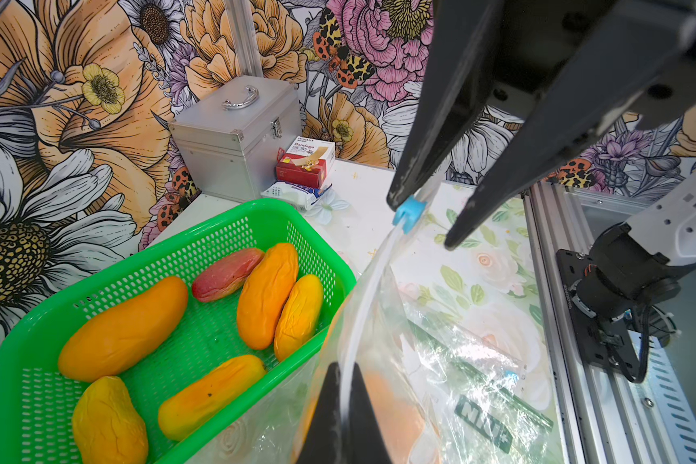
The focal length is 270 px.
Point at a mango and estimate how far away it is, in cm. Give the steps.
Pixel: (123, 333)
Endpoints: (111, 307), (141, 359)
Span in pixels = √((141 − 111)² + (359 − 307)²) = 60 px
Physical span ≈ 7.6 cm
Depth = focal length × physical span ÷ span in pixels = 270 × 7.6 ÷ 60 = 34.2 cm
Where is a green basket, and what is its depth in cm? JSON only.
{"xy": [34, 398], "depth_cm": 29.6}
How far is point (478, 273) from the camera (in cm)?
49.1
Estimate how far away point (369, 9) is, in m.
0.549
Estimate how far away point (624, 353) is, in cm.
39.1
